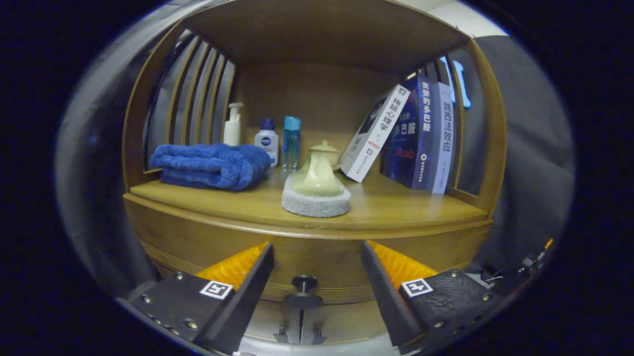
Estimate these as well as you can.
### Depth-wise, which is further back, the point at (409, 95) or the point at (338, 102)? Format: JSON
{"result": "point at (338, 102)"}

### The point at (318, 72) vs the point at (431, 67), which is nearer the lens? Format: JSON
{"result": "point at (431, 67)"}

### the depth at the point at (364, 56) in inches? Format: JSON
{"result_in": 14}

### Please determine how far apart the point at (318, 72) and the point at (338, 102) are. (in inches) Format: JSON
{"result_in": 5}

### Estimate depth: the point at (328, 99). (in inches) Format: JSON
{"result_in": 18}

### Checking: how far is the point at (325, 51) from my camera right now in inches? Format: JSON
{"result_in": 14}

